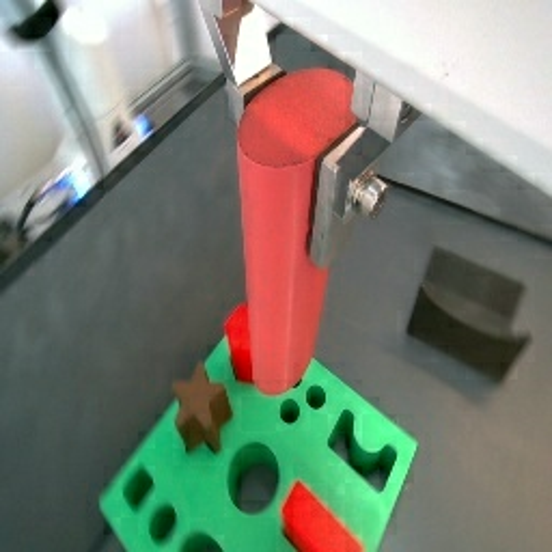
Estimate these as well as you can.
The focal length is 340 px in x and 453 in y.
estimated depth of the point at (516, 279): 49 cm
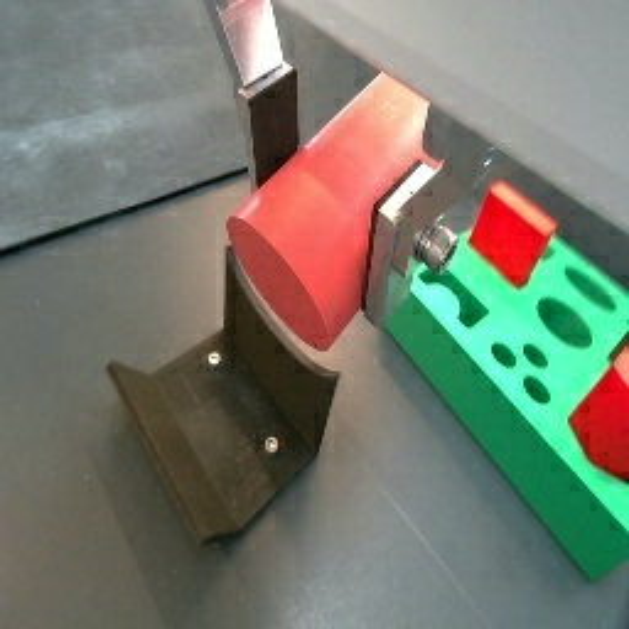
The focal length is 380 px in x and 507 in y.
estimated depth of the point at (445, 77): 7 cm
